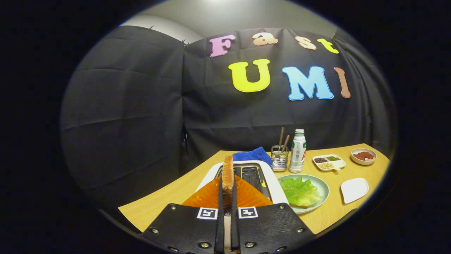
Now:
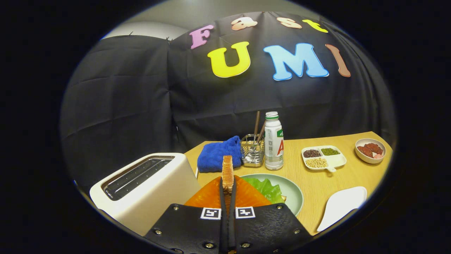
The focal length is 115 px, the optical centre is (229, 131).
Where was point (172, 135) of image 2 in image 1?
[181, 143]
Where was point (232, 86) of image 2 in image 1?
[249, 100]
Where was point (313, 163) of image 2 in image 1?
[324, 166]
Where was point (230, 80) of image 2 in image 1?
[248, 95]
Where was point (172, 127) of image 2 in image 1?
[182, 135]
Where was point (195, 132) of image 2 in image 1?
[208, 142]
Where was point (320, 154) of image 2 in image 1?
[327, 160]
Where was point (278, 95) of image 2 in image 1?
[291, 113]
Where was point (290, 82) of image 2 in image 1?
[302, 102]
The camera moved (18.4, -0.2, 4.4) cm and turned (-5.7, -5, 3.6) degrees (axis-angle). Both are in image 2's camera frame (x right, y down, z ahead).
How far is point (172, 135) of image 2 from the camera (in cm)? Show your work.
Same point in image 1: (181, 143)
Lens distortion: too large to triangulate
Depth ≈ 95.5 cm
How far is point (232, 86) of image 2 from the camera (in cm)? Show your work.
Same point in image 1: (249, 100)
Lens distortion: too large to triangulate
Depth ≈ 68.1 cm
